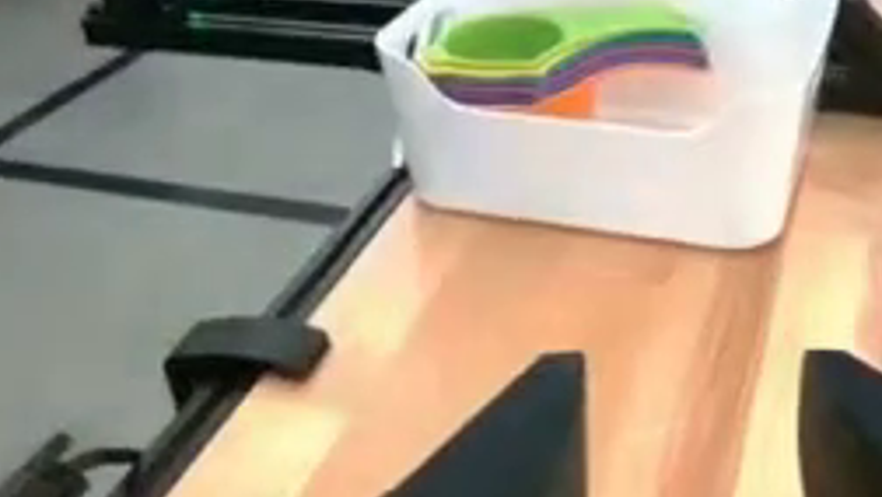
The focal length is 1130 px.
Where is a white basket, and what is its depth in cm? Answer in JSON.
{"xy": [600, 176], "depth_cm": 49.3}
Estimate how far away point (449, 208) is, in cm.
52.6
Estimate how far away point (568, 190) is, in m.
0.502
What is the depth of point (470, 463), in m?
0.080
